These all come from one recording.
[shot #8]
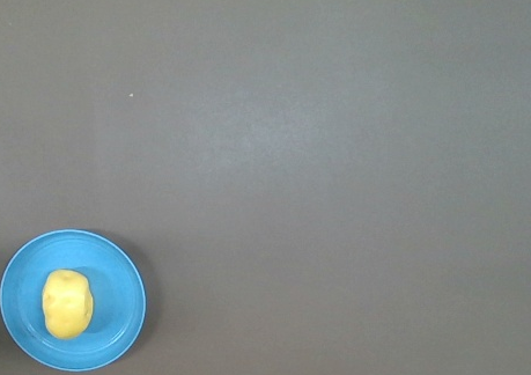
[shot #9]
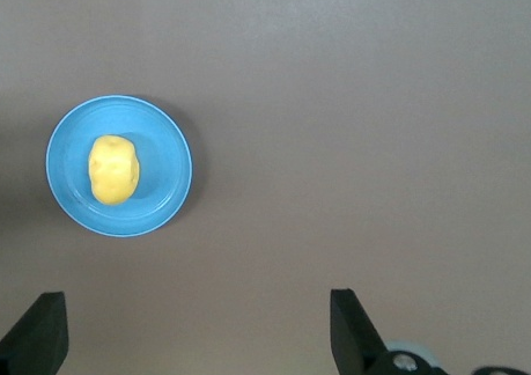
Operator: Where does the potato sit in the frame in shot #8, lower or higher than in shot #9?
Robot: lower
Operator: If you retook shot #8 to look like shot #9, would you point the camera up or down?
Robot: down
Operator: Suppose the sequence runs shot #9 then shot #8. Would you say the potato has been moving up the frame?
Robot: no
